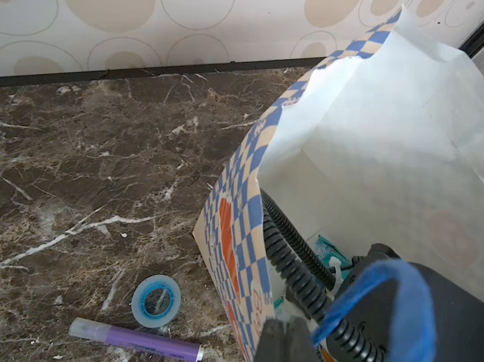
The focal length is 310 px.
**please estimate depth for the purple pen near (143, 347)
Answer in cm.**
31.0 centimeters.

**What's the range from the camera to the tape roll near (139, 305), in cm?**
32.0 centimeters.

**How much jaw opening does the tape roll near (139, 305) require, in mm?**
50 millimeters.

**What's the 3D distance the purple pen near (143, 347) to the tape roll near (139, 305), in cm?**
3.8 centimeters.

